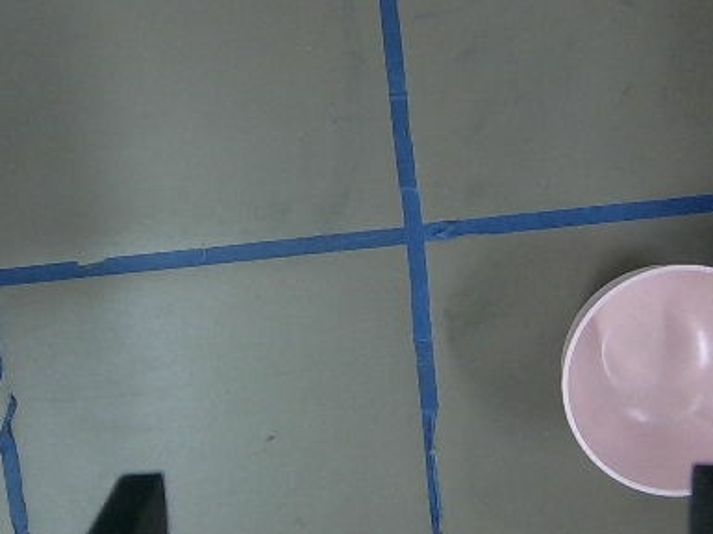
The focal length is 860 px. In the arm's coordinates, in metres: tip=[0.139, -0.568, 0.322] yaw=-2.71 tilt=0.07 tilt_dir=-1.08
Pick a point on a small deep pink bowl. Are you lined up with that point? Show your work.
Small deep pink bowl: at (680, 379)
Spot straight below the gripper: (389, 262)
Offset right in the picture ≈ 0.160 m
Offset up in the picture ≈ -0.068 m
Picture right, in the arm's axes = (cos(yaw), sin(yaw)) = (cos(-2.71), sin(-2.71)) = (-0.908, -0.418)
Picture up, in the arm's axes = (-sin(yaw), cos(yaw)) = (0.418, -0.908)
Move = offset right · picture right + offset up · picture up = 0.160 · (-0.908, -0.418) + (-0.068) · (0.418, -0.908) = (-0.174, -0.005) m
Goal = tip + move = (0.139, -0.568) + (-0.174, -0.005) = (-0.035, -0.573) m
Distance to move = √((-0.174)² + (-0.005)²) = 0.174 m
Lined up (within 0.02 m)? 0.174 ≥ 0.02, so no
